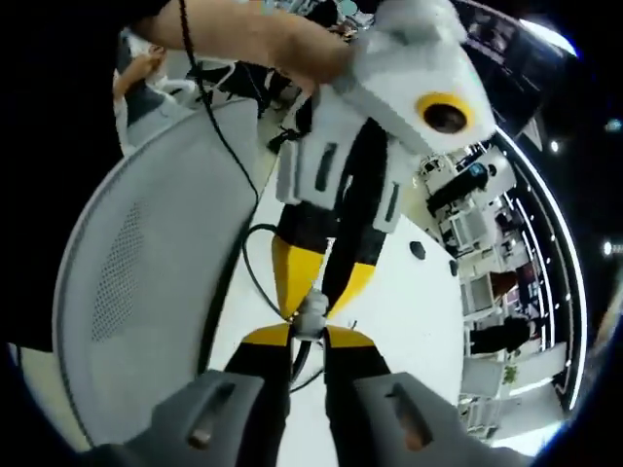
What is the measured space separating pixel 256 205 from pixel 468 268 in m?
4.68

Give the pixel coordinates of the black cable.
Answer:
(251,273)

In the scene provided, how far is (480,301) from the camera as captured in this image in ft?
5.19

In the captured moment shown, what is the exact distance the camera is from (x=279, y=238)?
103 mm

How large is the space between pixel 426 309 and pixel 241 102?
31.18 inches

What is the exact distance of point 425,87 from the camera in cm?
5.5

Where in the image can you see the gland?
(311, 313)

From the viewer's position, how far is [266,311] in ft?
1.09

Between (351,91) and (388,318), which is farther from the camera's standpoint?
(388,318)

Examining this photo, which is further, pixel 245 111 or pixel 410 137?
pixel 245 111

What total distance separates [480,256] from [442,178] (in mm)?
2341

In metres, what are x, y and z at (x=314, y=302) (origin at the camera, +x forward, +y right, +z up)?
(0.115, 0.003, -0.039)

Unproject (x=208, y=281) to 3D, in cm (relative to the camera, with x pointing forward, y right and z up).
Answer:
(29.9, -16.5, -7.5)

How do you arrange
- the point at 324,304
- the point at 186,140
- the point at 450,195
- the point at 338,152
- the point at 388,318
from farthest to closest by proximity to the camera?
the point at 450,195 → the point at 388,318 → the point at 186,140 → the point at 324,304 → the point at 338,152

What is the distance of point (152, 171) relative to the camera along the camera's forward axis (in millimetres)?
131

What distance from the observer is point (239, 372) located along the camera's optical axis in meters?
0.06

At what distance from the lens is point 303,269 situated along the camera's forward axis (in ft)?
0.33

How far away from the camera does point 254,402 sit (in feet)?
0.15

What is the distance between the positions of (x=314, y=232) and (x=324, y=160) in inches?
1.40
